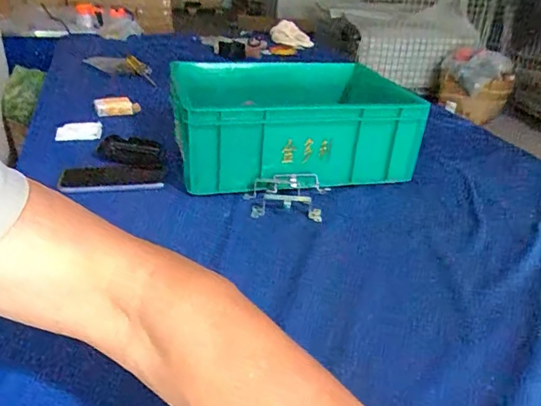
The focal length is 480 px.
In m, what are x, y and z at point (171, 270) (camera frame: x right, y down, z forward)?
(-0.062, 0.042, 0.298)

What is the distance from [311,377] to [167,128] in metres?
1.157

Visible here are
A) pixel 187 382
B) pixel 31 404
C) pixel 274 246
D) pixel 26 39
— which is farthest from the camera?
pixel 26 39

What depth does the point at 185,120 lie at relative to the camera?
71.8cm

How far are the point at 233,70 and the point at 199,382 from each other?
773 millimetres

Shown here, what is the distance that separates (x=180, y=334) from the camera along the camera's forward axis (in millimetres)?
278

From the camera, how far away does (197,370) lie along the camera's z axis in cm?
27.3

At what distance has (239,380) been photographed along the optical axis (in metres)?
0.264

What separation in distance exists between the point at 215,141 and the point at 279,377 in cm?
50.6

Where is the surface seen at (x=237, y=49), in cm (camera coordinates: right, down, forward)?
(-11.6, -53.5, 166.2)

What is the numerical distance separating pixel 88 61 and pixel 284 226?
98.3 centimetres

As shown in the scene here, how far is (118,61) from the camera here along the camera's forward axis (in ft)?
4.573

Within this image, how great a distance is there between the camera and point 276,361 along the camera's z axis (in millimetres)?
270

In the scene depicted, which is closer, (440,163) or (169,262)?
(169,262)

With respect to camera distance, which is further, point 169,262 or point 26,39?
point 26,39

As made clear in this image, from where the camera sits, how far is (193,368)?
27.4 cm

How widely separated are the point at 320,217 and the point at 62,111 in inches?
43.12

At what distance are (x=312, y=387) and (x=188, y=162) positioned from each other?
0.524 m

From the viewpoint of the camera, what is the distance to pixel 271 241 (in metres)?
0.768

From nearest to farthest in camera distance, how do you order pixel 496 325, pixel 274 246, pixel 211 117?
pixel 496 325, pixel 211 117, pixel 274 246

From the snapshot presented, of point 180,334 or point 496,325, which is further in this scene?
point 496,325

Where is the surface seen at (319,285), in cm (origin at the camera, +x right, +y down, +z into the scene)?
(7.8, 13.2, 76.3)

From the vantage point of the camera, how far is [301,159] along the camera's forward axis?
0.777 metres
